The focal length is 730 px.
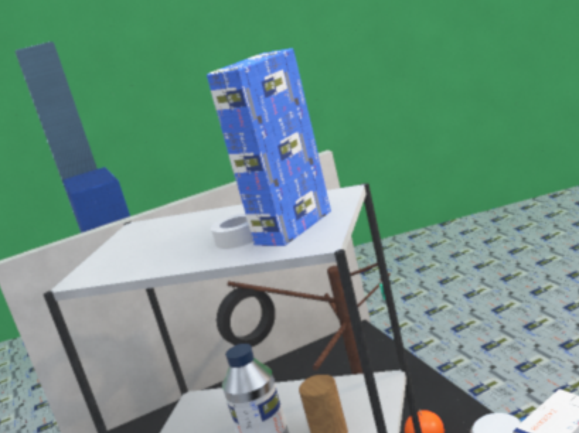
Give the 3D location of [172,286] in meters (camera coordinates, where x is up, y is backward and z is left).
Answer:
(-0.139, -1.453, 0.232)

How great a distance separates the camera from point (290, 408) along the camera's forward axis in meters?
0.90

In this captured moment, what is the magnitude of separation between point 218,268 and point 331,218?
0.13 m

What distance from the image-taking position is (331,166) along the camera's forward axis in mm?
1527

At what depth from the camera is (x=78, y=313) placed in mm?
1396

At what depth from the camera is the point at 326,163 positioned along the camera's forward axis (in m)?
1.52

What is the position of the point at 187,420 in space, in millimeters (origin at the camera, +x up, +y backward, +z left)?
(-261, -934, 130)

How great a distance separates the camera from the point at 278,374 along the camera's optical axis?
150.6cm

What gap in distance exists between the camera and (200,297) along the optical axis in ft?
4.86

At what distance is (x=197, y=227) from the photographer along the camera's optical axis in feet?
2.76

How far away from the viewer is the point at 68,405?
142.7cm

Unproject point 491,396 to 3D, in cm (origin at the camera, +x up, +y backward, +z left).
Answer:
(-67.5, -267.7, -75.6)

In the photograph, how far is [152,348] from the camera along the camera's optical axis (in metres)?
1.47
